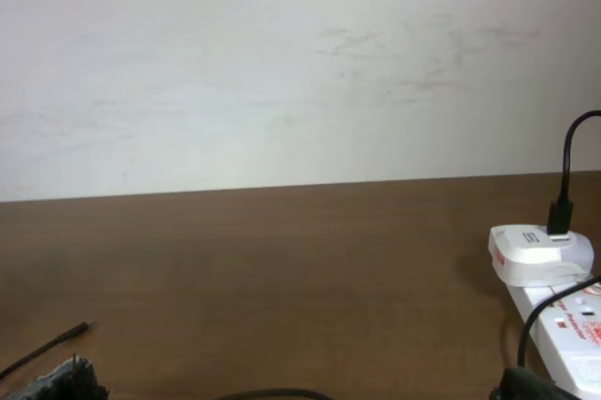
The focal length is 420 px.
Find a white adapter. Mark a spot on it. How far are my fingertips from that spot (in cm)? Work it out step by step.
Where the fingertips would meet: pixel (299, 383), depth ≈ 9.5 cm
White adapter: pixel (539, 259), depth ≈ 32.8 cm
Forward = object depth - fingertip depth = 32.8 - 9.5 = 23.3 cm
Right of the fingertips ≈ 19.0 cm
Down from the fingertips ≈ -1.2 cm
Straight-line distance = √(forward² + right² + down²) = √(23.3² + 19.0² + (-1.2)²) = 30.1 cm
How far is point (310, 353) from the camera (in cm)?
33.3
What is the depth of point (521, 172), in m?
0.599
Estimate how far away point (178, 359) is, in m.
0.342
